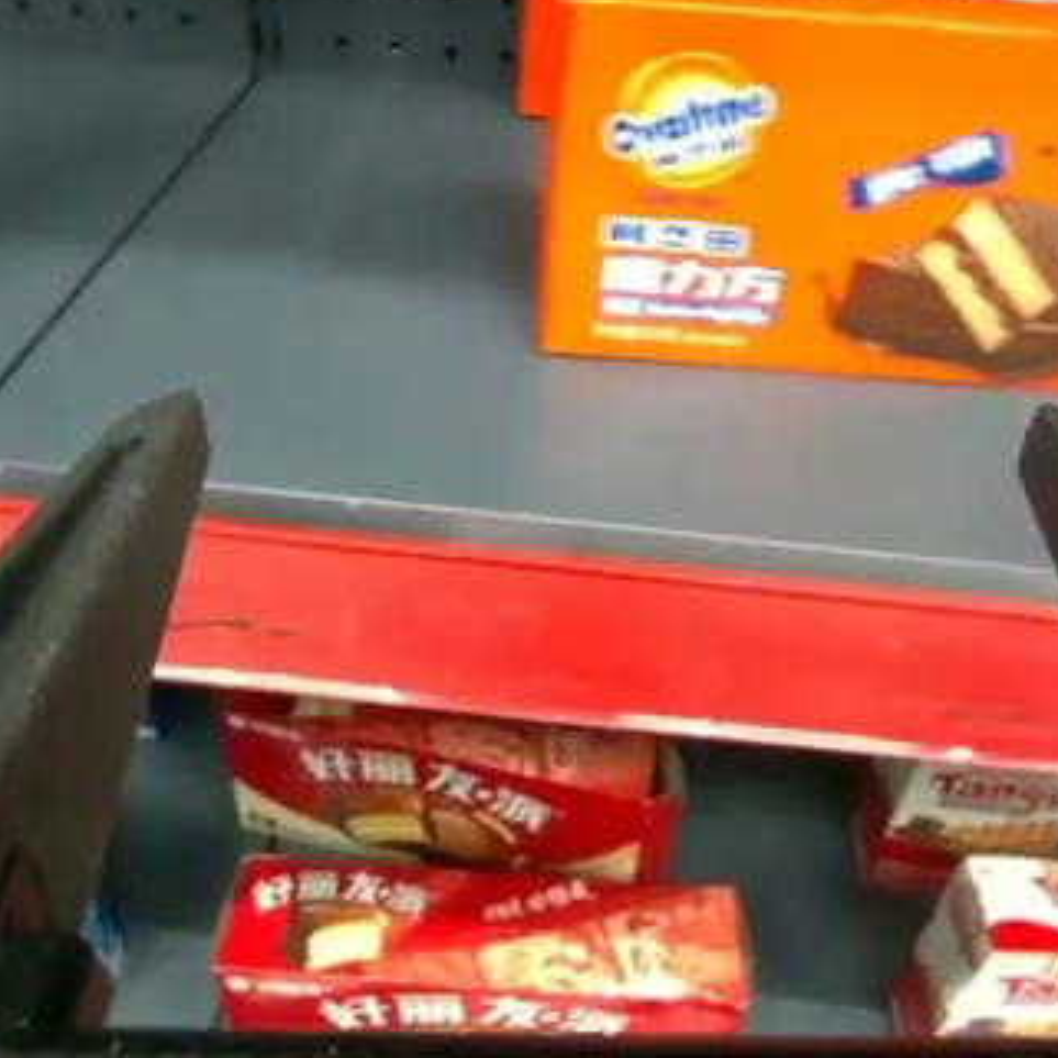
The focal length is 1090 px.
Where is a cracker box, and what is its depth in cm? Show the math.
Position in the image: (364, 944)
Opposite edges: (218, 943), (746, 953)
Size in pixels = sqrt((746 - 218)^2 + (953 - 943)^2) = 528 px
Physical size: about 23.0 cm
Depth = focal length * physical size / size in pixels = 1090 * 23.0 / 528 = 47.5 cm
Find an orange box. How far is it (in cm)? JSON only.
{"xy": [898, 179], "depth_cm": 27.2}
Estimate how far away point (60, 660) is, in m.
0.085
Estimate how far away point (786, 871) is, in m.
0.621
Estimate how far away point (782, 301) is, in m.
0.294
